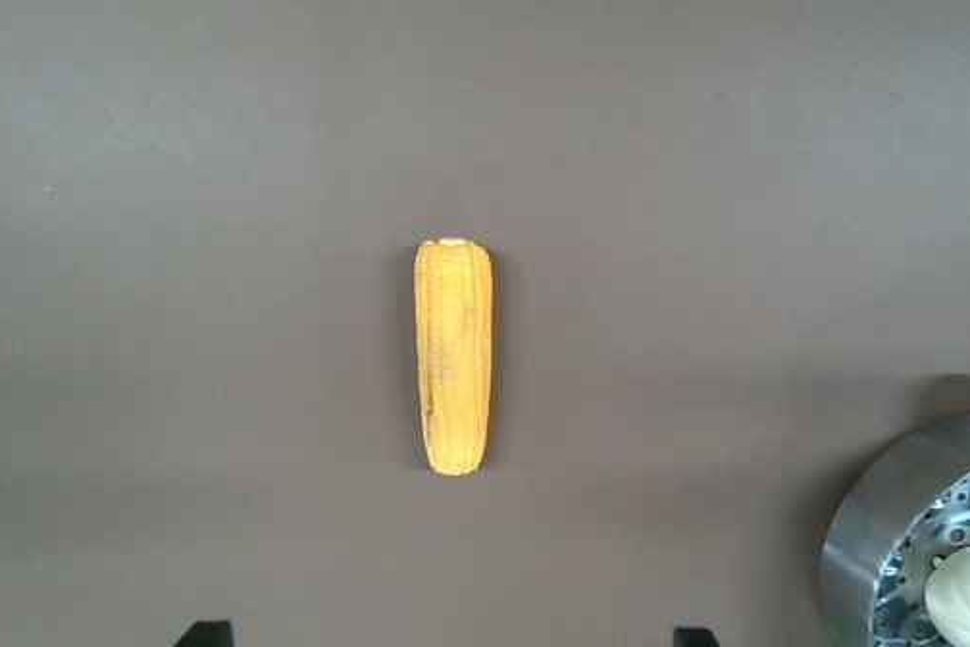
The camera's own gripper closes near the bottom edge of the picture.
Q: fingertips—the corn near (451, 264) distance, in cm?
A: approx. 32.8 centimeters
